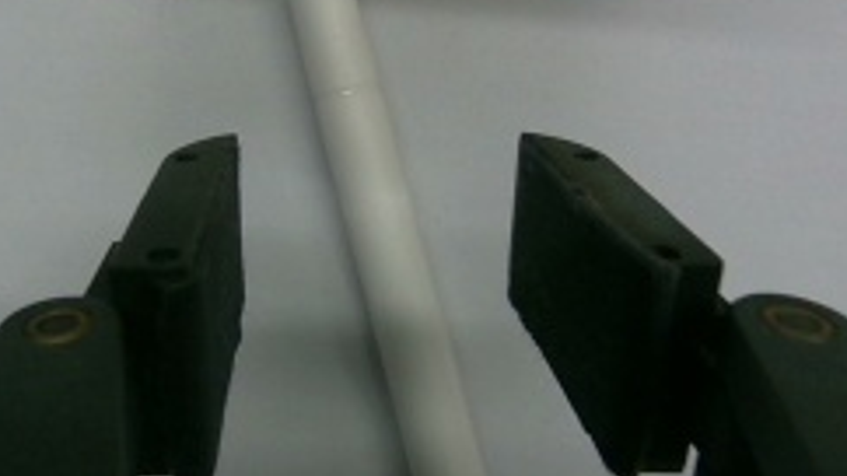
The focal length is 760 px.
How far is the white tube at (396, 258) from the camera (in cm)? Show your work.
Physical size ≈ 1.1 cm
Edge pixels: (360, 269), (420, 252)
Size in pixels = √((420 − 360)² + (269 − 252)²) = 62 px
Depth = focal length × physical size / size in pixels = 760 × 1.1 / 62 = 13.5 cm
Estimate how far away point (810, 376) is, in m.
0.061
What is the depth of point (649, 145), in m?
0.151
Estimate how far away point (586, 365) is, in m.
0.083
